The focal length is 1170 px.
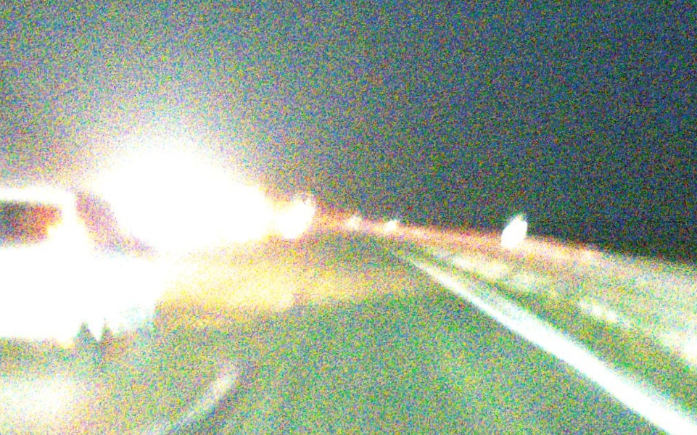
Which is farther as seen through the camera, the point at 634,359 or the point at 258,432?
the point at 634,359

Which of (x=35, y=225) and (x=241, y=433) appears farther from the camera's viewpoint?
(x=35, y=225)

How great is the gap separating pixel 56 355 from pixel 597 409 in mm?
4945

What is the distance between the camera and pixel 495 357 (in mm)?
13165

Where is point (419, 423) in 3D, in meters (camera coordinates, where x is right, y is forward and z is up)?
(0.54, 8.88, -1.49)

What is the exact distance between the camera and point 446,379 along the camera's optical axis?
11116mm

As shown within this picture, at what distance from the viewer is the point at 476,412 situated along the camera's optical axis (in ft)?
30.8

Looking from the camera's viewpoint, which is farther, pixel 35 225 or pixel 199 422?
pixel 35 225

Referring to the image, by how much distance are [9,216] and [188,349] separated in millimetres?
3447

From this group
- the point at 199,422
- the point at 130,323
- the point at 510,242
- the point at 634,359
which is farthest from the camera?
the point at 510,242

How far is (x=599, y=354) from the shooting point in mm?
12508

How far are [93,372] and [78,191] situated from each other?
178cm

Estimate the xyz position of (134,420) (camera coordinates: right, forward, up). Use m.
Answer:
(-1.60, 8.88, -1.46)

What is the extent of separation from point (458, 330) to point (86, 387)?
6.74m

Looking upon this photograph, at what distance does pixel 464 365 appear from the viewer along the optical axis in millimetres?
12573

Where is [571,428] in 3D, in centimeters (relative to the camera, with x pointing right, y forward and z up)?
(168, 875, -151)

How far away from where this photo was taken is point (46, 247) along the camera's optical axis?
36.0ft

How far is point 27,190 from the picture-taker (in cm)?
1097

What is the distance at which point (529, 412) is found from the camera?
30.9 feet

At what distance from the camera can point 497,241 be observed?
25584mm

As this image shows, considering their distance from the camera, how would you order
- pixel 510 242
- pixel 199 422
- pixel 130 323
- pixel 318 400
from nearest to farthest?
pixel 199 422
pixel 318 400
pixel 130 323
pixel 510 242

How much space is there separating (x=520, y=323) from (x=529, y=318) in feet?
1.82

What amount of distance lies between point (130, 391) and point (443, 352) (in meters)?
4.45
